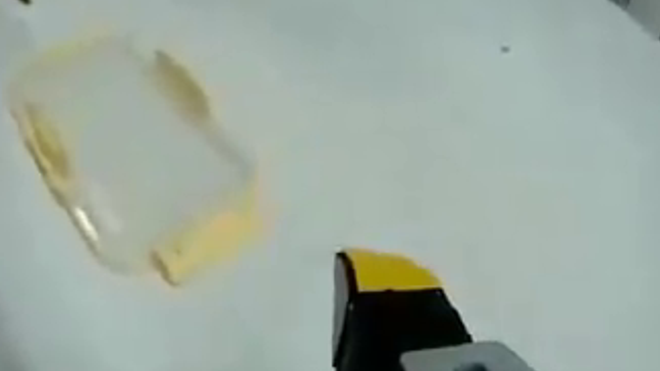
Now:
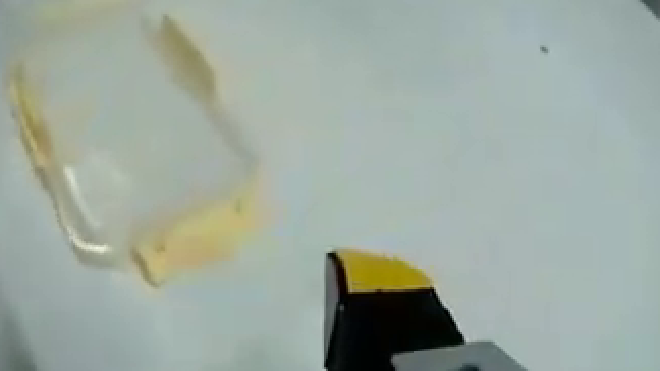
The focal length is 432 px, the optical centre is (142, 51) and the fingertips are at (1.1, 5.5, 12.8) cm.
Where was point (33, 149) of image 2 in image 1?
[48, 172]
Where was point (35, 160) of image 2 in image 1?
[51, 181]
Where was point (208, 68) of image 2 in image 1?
[201, 92]
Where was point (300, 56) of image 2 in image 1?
[281, 76]
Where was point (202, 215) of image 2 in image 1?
[210, 220]
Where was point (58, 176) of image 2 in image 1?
[74, 194]
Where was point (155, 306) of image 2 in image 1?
[175, 303]
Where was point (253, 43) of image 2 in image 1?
[237, 68]
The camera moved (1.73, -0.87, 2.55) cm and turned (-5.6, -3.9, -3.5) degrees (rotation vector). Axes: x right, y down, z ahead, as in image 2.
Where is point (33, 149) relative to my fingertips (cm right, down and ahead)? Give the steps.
Same point in image 1: (48, 172)
Lens distortion: small
Corrected for the turn = (48, 172) rotated by (5.6, 3.9, 3.5) degrees = (74, 121)
Shift in x = 74 - 33 = 41 px
Pixels from centre = 74 - 142 = -68 px
Depth = (focal length × move right - pixels from centre × move ahead) / shift = (432 × 1.73 - (-68) × 2.55) / 41 = (747.36 - (-173.4)) / 41 = 920.76 / 41 = 22.5 cm
Right of the camera ≈ -5.9 cm
Down from the camera ≈ 5.3 cm
From the fingertips = (right, down, depth) - fingertips = (-5.9, 5.3, 22.5) - (1.1, 5.5, 12.8) = (-7.0, -0.2, 9.7) cm
If I closed now, would that point be between the fingertips? no
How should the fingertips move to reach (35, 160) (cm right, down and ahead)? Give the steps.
Same point in image 1: (51, 181)
Lens distortion: small
Corrected for the turn = (51, 181) rotated by (5.6, 3.9, 3.5) degrees = (77, 130)
Shift in x = 77 - 35 = 42 px
Pixels from centre = 77 - 142 = -65 px
Depth = (focal length × move right - pixels from centre × move ahead) / shift = (432 × 1.73 - (-65) × 2.55) / 42 = (747.36 - (-165.75)) / 42 = 913.11 / 42 = 21.7 cm
Right of the camera ≈ -5.6 cm
Down from the camera ≈ 5.7 cm
From the fingertips = (right, down, depth) - fingertips = (-5.6, 5.7, 21.7) - (1.1, 5.5, 12.8) = (-6.7, 0.2, 8.9) cm
If I closed now, would that point be between the fingertips? no
